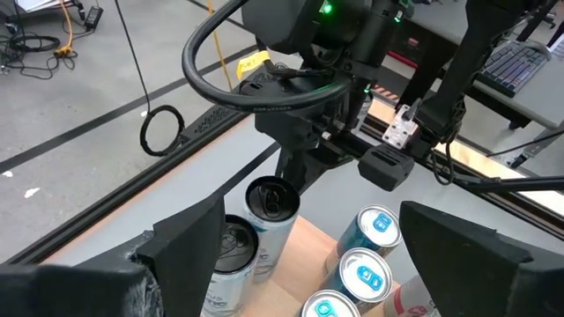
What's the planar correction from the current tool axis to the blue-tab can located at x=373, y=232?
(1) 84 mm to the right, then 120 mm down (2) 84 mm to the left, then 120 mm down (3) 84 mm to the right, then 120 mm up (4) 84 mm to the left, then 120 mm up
1
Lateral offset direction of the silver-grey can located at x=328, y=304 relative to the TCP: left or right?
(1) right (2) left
1
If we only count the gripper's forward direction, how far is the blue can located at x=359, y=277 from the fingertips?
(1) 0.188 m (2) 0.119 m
2
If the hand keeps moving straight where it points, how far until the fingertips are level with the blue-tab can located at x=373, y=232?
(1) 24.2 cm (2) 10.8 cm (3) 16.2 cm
3
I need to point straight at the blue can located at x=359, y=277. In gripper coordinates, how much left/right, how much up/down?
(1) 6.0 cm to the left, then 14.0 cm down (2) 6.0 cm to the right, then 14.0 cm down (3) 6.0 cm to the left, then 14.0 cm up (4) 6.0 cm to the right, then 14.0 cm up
2
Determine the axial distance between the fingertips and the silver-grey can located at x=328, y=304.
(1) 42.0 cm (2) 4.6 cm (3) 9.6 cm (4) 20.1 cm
3
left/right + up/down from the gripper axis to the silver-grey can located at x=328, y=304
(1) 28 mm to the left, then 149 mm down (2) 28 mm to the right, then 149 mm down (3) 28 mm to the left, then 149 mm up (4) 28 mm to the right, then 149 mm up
2
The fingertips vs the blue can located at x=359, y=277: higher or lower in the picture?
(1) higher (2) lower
1
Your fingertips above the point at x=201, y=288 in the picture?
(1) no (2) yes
2
